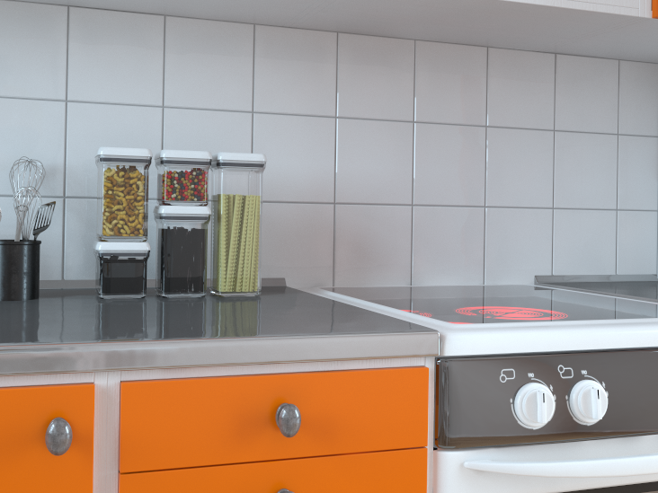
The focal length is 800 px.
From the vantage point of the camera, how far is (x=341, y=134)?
1.72 metres

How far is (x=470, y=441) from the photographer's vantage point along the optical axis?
1081 millimetres

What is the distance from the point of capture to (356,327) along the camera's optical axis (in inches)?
42.3

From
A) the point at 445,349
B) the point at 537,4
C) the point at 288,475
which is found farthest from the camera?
the point at 537,4

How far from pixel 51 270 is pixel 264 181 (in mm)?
462

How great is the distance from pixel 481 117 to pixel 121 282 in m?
0.93

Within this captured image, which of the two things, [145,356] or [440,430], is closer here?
[145,356]

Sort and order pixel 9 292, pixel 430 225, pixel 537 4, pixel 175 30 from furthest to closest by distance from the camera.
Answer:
pixel 430 225 → pixel 175 30 → pixel 537 4 → pixel 9 292

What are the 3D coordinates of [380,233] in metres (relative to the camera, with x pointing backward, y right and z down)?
(-1.76, 0.11, -0.03)

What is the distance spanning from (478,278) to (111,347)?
1.12 m

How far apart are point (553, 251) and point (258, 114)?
79 centimetres

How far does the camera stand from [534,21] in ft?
5.25

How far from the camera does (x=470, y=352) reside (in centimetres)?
108

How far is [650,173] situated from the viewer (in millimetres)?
2022

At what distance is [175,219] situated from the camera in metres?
1.39

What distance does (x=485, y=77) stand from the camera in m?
1.84

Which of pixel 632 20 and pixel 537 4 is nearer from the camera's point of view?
pixel 537 4

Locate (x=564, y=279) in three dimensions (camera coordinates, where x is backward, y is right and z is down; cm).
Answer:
(-193, 56, 8)

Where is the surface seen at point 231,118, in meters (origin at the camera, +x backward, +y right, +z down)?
(-1.63, -0.20, -0.27)

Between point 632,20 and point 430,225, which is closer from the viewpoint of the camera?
point 632,20

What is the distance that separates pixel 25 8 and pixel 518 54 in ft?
3.59

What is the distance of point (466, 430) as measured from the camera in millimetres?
1079

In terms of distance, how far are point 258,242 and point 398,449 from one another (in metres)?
0.53
